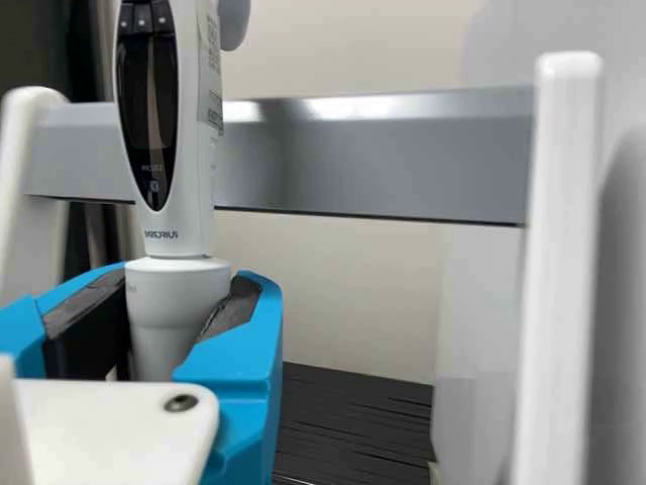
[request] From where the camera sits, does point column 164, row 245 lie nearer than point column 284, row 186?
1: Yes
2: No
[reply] 1
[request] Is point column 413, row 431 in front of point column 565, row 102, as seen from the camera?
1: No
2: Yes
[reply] 1
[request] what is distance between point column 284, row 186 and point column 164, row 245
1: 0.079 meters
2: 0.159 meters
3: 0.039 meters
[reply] 1
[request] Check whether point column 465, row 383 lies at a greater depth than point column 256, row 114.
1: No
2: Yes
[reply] 2
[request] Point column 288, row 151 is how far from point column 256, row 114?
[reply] 0.021 meters
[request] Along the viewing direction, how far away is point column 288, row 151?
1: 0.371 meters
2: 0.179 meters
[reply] 2
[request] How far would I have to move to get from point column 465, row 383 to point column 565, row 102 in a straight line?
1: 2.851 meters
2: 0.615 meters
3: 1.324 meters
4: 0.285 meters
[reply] 4
